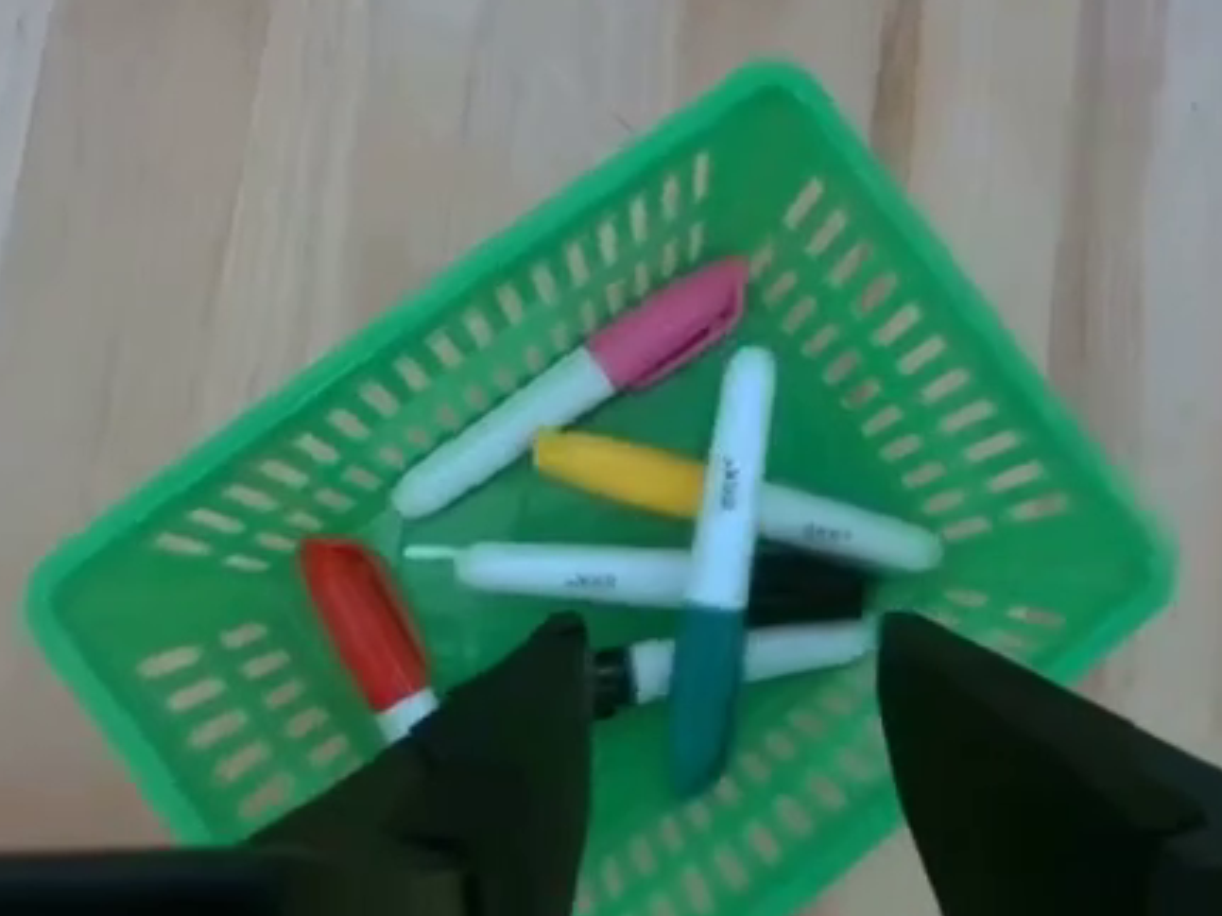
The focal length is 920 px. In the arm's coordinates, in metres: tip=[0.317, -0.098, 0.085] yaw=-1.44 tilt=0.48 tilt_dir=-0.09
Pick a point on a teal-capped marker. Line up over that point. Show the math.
Teal-capped marker: pixel (710, 596)
Where the gripper would land: (652, 627)
Offset right in the picture ≈ 0.010 m
Offset up in the picture ≈ 0.006 m
Picture right, in the arm's axes = (cos(yaw), sin(yaw)) = (cos(-1.44), sin(-1.44)) = (0.130, -0.991)
Picture up, in the arm's axes = (-sin(yaw), cos(yaw)) = (0.991, 0.130)
Move = offset right * picture right + offset up * picture up = 0.010 * (0.130, -0.991) + 0.006 * (0.991, 0.130) = (0.007, -0.009) m
Goal = tip + move = (0.317, -0.098) + (0.007, -0.009) = (0.324, -0.107) m
Length of the move = sqrt(0.007^2 + (-0.009)^2) = 0.011 m
Lined up before the move (within 0.02 m)? 0.011 < 0.02, so yes
